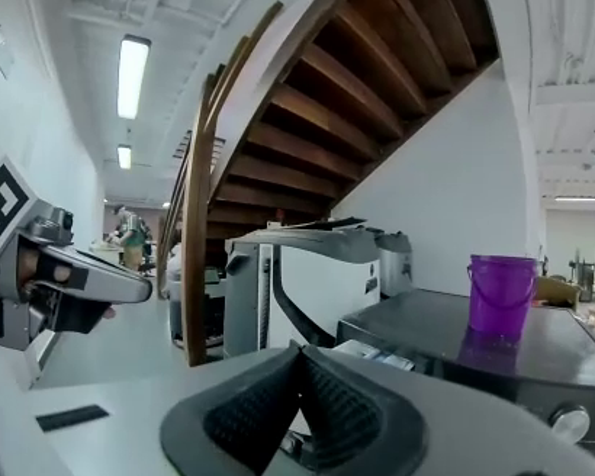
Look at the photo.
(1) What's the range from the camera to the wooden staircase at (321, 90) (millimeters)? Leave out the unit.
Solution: 1182
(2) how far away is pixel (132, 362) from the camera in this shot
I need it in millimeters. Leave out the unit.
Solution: 1417
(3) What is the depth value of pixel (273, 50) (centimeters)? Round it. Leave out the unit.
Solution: 106
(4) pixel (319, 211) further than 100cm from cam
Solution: yes
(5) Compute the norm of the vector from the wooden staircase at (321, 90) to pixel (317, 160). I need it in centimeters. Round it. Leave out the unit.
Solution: 55
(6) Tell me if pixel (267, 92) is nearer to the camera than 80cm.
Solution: no
